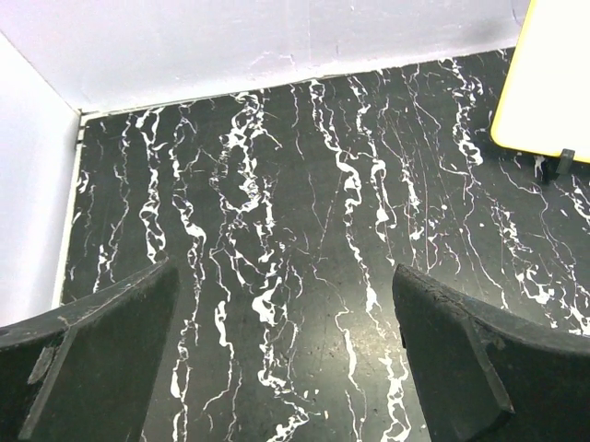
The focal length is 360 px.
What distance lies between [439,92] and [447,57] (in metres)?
0.076

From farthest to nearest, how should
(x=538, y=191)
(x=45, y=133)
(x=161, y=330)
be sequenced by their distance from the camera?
(x=45, y=133)
(x=538, y=191)
(x=161, y=330)

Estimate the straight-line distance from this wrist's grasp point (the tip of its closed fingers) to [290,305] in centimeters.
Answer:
28.8

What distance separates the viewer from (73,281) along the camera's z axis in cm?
46.6

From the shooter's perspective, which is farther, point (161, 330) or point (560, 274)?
point (560, 274)

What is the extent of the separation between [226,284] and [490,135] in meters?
0.413

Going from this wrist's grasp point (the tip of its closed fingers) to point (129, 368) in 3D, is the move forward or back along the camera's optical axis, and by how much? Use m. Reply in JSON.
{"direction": "back", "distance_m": 0.046}

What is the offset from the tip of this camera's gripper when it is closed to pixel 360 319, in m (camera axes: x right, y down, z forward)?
(0.085, 0.092, 0.263)

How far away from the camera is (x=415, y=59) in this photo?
1.872 feet

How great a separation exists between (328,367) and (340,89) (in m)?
0.404

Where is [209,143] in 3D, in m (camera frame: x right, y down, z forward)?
(-0.118, -0.120, 0.541)

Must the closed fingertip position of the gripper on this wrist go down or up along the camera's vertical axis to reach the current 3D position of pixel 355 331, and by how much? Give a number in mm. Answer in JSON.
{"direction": "down", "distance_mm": 103}

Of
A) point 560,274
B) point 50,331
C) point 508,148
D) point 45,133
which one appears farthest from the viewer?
point 45,133

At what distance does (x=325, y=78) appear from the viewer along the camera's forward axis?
0.575 metres

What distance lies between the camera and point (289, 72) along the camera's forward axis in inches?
22.71

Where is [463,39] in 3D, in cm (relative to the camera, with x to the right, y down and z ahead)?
(27.2, -28.7, 55.6)

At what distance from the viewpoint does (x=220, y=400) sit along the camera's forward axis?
0.390m

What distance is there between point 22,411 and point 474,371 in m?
0.092

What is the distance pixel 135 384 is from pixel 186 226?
1.282ft

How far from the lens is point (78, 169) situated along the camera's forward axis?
1.781 feet

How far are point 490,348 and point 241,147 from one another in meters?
0.489

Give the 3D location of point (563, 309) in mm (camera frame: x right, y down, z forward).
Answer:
(305, 96, 396)

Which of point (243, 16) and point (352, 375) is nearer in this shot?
point (352, 375)

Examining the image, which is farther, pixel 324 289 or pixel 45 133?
pixel 45 133

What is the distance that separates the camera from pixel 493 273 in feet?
1.378

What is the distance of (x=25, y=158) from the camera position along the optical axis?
48.1 cm

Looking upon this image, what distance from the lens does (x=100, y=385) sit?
88 millimetres
